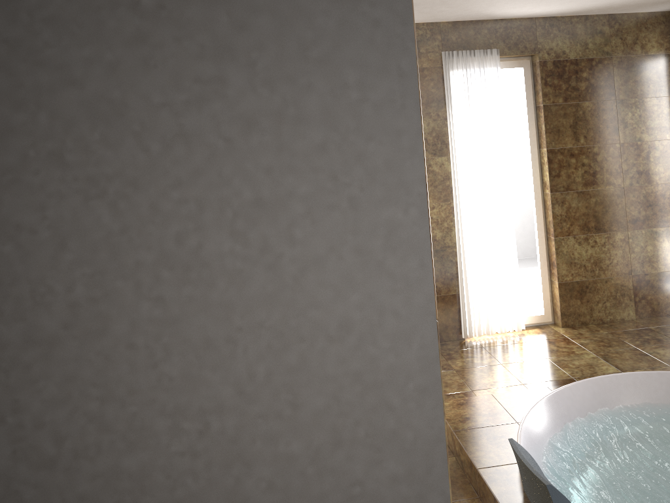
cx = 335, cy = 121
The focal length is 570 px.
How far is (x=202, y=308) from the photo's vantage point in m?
0.50

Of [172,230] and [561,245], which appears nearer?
[172,230]

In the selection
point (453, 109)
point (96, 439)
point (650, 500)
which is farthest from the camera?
point (453, 109)

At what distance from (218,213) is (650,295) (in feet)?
16.6

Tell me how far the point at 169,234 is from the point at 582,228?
466 cm

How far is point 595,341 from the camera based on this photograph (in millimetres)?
4172

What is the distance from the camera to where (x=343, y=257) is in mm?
513

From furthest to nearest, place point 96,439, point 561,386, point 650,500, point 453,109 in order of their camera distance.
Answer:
1. point 453,109
2. point 561,386
3. point 650,500
4. point 96,439

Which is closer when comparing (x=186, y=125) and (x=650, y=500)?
(x=186, y=125)

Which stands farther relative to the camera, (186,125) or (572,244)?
(572,244)

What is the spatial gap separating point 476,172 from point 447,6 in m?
1.34

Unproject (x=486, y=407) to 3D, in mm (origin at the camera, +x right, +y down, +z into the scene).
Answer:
(815, 1537, 3044)

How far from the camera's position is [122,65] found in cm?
50

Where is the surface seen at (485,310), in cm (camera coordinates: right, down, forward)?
(116, 146, 438)

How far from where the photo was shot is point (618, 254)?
4589 mm

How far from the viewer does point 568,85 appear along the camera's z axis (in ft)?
15.1

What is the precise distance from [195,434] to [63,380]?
4.8 inches

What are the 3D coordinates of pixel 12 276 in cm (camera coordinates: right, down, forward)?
(-27, 13, 48)

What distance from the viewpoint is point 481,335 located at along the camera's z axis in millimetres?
4365

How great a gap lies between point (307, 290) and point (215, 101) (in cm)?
19

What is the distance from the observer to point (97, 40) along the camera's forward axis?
50 centimetres

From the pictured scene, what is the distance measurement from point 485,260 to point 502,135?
99 cm

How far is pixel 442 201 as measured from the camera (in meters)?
4.44
